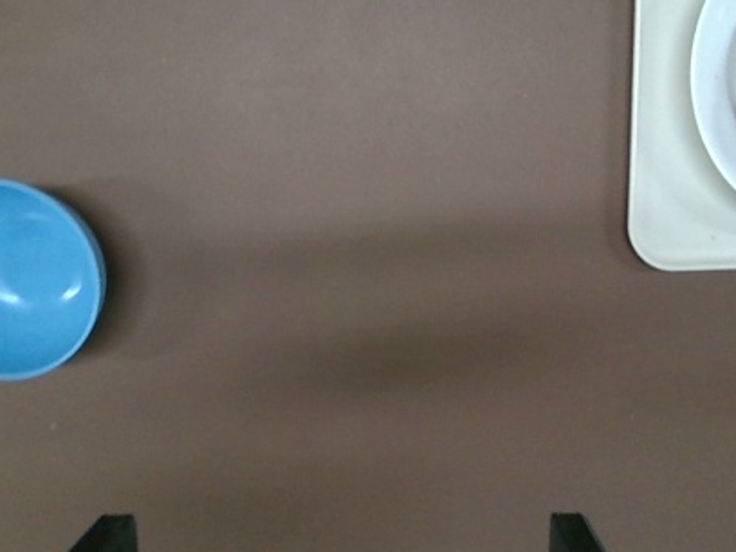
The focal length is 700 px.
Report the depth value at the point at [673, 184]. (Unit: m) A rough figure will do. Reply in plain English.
I'd say 0.49m.
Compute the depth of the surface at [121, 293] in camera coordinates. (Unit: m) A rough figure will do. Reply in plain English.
About 0.52m from the camera.
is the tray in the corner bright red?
No, the tray is white or cream.
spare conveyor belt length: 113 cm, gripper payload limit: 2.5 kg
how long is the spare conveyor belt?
The spare conveyor belt is 113 cm long.
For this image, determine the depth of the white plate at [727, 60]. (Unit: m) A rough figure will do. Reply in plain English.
The depth is 0.46m.
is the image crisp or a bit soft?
It's a bit soft, with little fine detail visible.
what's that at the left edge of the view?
a blue bowl
